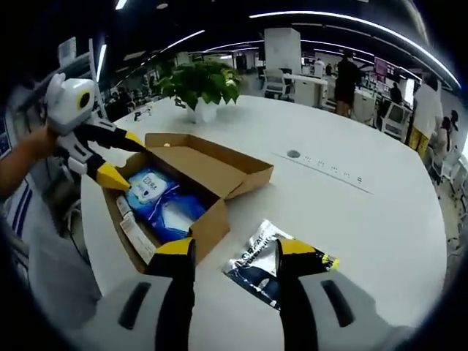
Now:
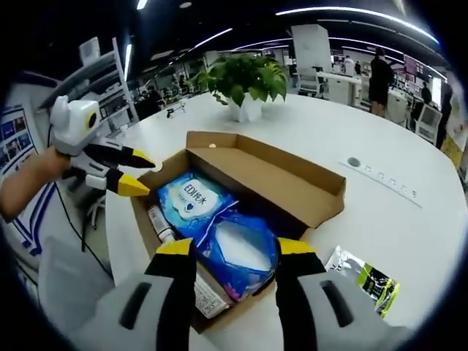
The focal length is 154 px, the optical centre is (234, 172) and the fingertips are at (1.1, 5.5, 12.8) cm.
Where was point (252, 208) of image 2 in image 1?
[187, 189]
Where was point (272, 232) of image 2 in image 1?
[199, 205]
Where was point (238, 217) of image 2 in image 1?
[177, 197]
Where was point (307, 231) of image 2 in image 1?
[219, 202]
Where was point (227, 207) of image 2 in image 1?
[170, 189]
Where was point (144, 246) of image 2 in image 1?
[113, 229]
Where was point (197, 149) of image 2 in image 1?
[154, 148]
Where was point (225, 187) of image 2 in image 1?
[171, 176]
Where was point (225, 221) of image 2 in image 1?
[169, 201]
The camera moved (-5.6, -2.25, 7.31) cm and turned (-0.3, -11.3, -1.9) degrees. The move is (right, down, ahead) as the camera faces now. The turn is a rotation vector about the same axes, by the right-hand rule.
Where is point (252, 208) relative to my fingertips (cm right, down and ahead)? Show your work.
Same point in image 1: (187, 189)
Lens distortion: too large to triangulate
Depth ≈ 21.1 cm
Right of the camera = (x - centre x) × depth / focal length = (252 - 234) × 21.1 / 154 = 2.5 cm
Down from the camera = (y - centre y) × depth / focal length = (208 - 172) × 21.1 / 154 = 4.9 cm
Offset = (right, down, depth) - fingertips = (2.5, 4.9, 21.1) - (1.1, 5.5, 12.8) = (1.4, -0.6, 8.3) cm
Between the fingers? no
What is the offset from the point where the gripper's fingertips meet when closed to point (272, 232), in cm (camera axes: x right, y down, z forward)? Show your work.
Same point in image 1: (199, 205)
Lens distortion: too large to triangulate
Depth ≈ 17.6 cm
Right of the camera ≈ 4.7 cm
Down from the camera ≈ 7.4 cm
Offset = (right, down, depth) - fingertips = (4.7, 7.4, 17.6) - (1.1, 5.5, 12.8) = (3.6, 1.9, 4.8) cm
Between the fingers? no
